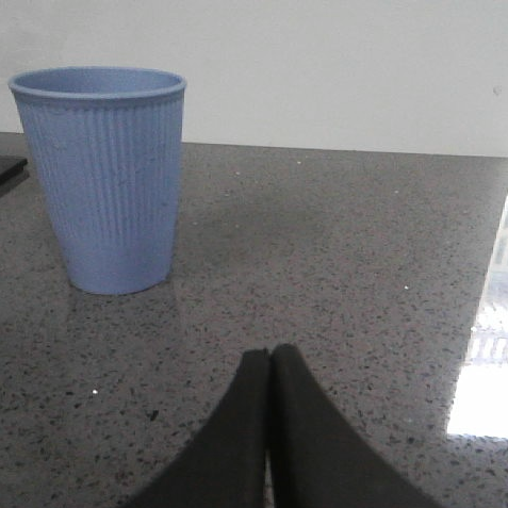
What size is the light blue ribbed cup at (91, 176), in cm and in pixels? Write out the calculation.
Physical span ≈ 12.2 cm
Edges: (84, 289), (98, 67)
Apparent span = √((98 − 84)² + (289 − 67)²) = 222 px
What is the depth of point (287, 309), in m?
0.277
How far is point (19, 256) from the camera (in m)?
0.318
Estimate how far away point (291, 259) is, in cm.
32.9
